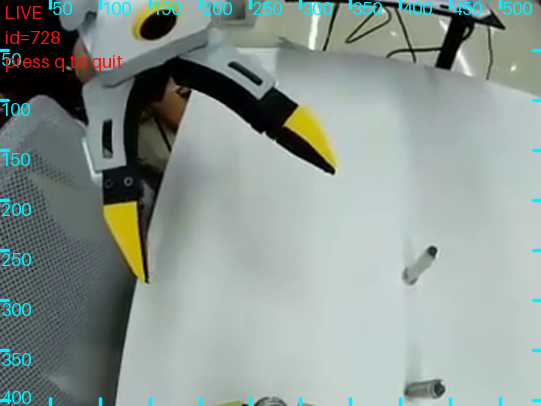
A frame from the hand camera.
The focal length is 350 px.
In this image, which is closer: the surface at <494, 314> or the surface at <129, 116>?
surface at <129, 116>

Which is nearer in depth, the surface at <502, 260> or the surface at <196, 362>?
surface at <196, 362>

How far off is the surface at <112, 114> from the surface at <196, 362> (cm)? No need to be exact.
21

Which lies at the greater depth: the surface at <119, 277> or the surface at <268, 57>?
surface at <268, 57>

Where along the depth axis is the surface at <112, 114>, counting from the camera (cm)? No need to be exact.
20

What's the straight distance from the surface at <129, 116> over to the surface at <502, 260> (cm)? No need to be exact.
38

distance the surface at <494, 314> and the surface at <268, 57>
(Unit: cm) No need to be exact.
45

